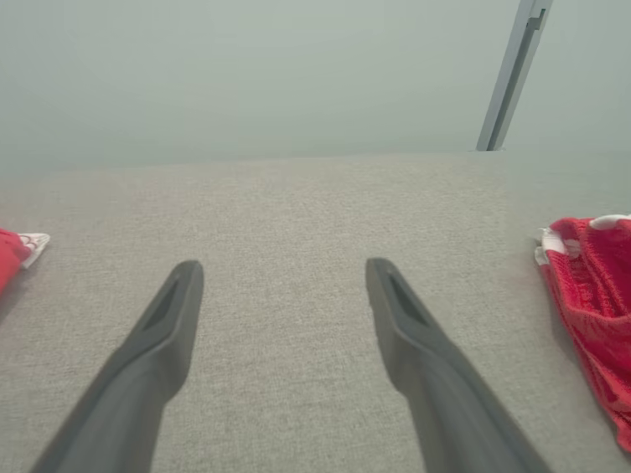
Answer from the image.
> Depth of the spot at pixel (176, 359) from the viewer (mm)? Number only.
79
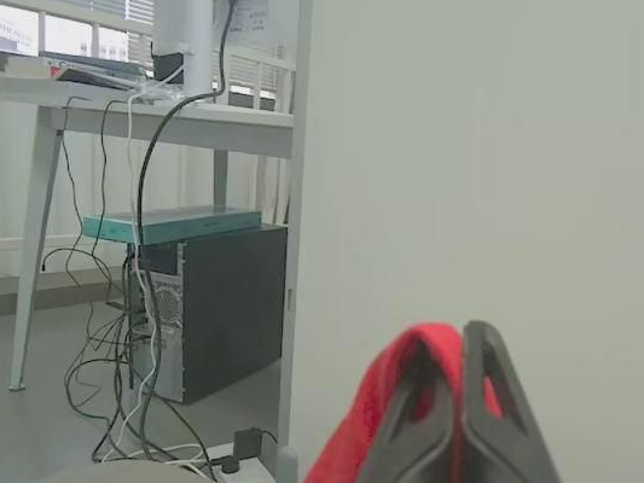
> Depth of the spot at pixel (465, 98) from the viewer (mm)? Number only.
605
